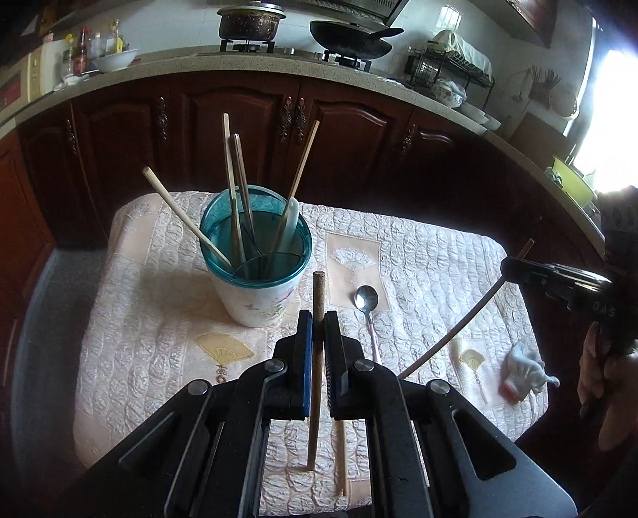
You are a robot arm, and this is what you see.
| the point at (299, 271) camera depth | 0.240 meters |
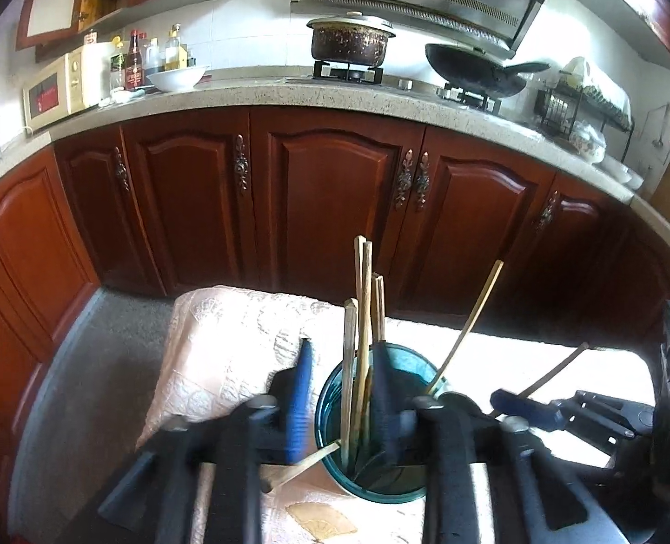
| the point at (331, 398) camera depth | 0.197 meters |
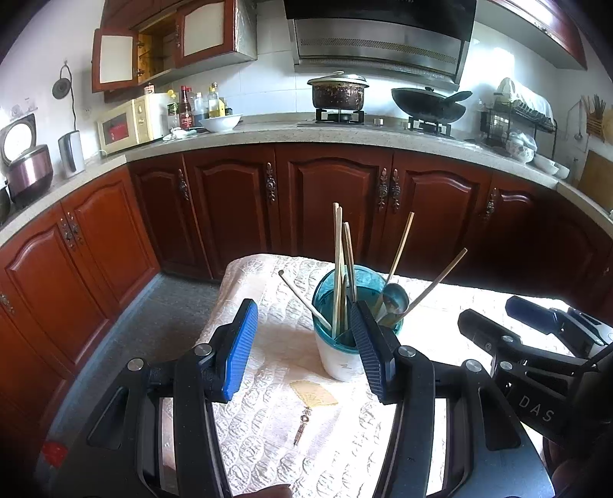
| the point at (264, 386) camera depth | 0.305 meters |
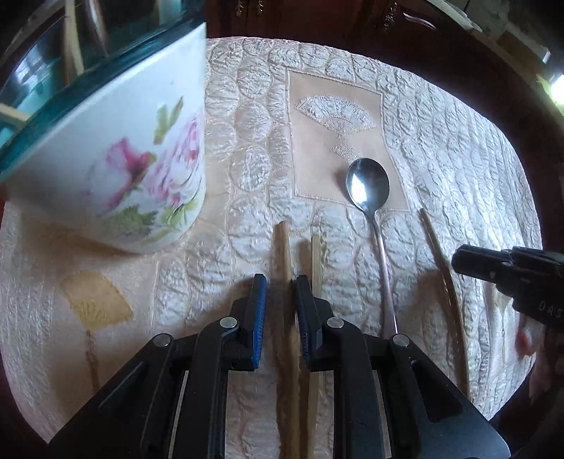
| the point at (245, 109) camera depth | 0.164 meters |
